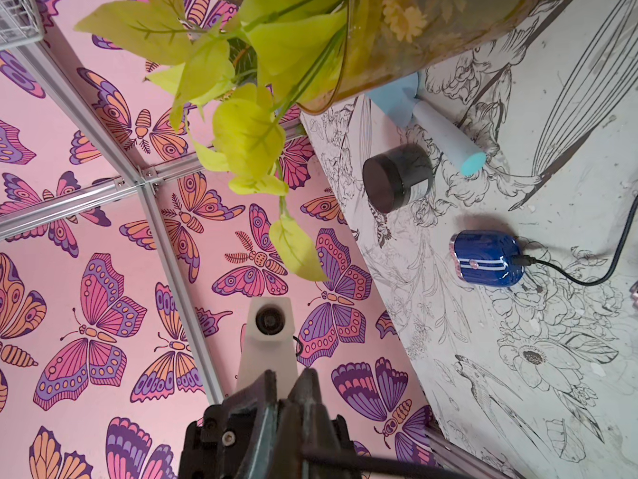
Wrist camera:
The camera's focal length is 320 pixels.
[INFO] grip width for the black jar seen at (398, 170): 8.5 cm
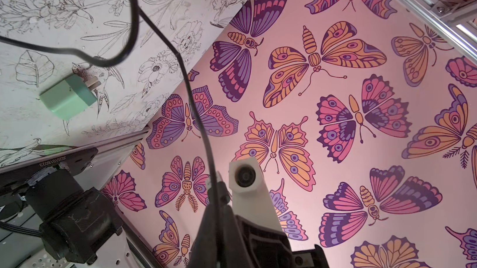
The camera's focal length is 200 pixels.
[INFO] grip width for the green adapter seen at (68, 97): 4.3 cm
